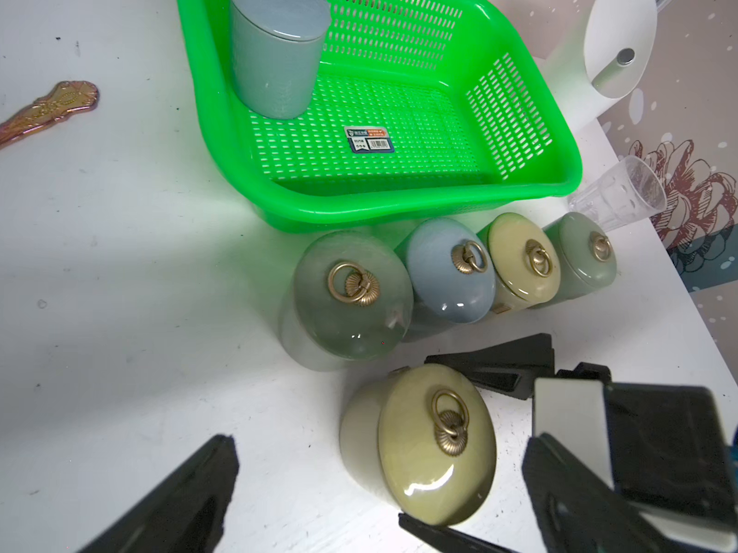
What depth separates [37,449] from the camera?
185 mm

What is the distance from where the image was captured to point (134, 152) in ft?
0.844

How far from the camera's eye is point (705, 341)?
0.496m

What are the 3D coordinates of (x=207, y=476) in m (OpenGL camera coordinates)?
(-0.040, -0.047, -0.081)

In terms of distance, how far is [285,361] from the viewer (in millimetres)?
247

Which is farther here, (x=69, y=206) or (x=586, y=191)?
(x=586, y=191)

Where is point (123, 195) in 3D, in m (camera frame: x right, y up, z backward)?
(-0.186, 0.058, -0.244)

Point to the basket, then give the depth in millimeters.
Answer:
(400, 203), 212 millimeters

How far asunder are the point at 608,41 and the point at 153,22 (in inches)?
21.36

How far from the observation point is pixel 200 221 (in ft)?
0.847

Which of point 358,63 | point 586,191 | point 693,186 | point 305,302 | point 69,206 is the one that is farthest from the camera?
point 693,186

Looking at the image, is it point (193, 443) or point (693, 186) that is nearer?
point (193, 443)

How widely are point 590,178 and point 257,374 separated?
23.76 inches

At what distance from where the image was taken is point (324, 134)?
333mm

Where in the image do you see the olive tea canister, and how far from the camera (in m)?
[429,450], 0.167 m

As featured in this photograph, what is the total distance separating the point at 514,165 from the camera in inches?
15.28

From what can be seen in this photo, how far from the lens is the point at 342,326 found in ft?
0.583

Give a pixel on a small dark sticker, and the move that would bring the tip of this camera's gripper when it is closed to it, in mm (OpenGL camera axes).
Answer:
(368, 138), offset (-4, 195, -254)

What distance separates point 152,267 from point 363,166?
0.213 m

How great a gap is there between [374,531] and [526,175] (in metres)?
0.380
